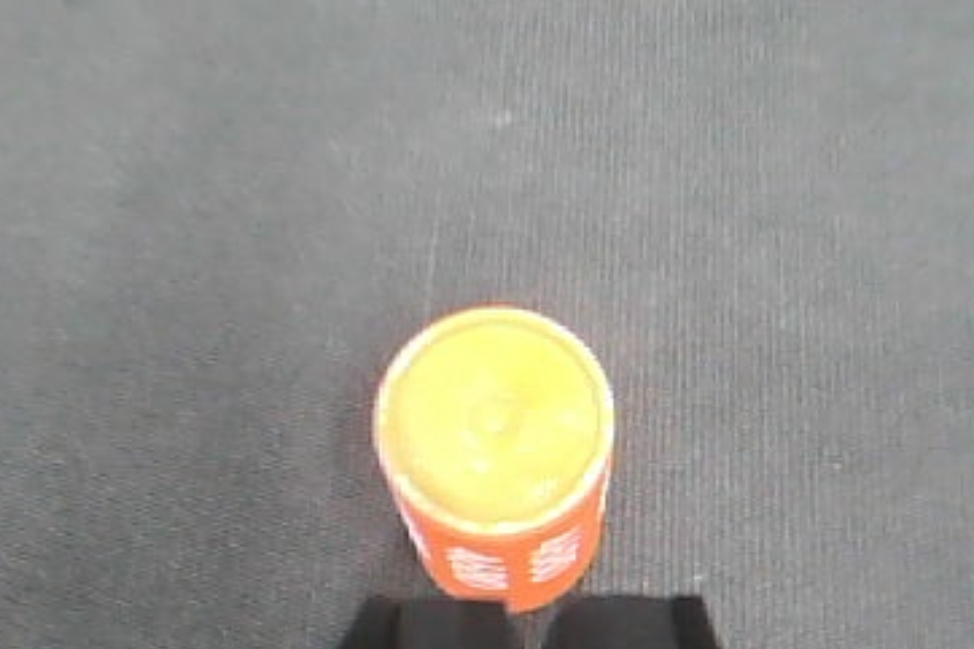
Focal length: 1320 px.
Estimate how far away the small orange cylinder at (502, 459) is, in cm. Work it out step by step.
Physical size ≈ 4.4 cm
Edges: (380, 459), (609, 459)
Apparent size = 609 - 380 = 229 px
Distance from the camera = focal length · physical size / apparent size = 1320 · 4.4 / 229 = 25.4 cm
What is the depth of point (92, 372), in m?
0.34
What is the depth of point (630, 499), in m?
0.33
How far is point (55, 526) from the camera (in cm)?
32.7
